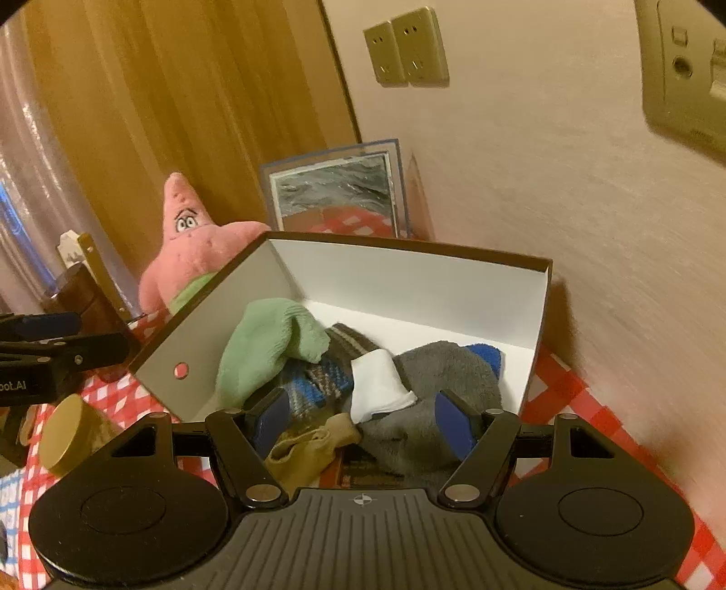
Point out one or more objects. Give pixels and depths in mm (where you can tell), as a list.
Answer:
- grey sock (445,371): 303 mm
- tan sock (309,450): 293 mm
- blue striped sock (318,385): 319 mm
- yellow lid (68,440)

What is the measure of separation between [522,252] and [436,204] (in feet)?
0.55

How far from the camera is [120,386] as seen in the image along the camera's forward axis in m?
0.46

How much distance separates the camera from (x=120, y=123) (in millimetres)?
385

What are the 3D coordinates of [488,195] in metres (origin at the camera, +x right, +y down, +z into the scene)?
(0.131, -0.123, 0.321)

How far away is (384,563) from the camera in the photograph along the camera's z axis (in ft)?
0.13

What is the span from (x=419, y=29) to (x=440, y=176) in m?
0.19

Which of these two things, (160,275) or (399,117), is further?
(160,275)

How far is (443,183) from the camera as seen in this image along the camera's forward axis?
0.40 metres

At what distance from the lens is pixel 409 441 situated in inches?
10.03

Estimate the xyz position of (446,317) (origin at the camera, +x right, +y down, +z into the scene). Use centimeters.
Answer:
(9.2, 0.4, 36.1)

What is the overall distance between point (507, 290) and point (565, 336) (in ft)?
0.27

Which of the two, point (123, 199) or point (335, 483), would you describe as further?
point (123, 199)

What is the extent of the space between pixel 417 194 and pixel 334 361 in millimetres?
287

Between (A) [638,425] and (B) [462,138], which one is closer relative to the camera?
(A) [638,425]

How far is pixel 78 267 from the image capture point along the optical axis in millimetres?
409

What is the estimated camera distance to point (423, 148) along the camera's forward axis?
0.40 m

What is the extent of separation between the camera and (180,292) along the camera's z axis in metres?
0.45
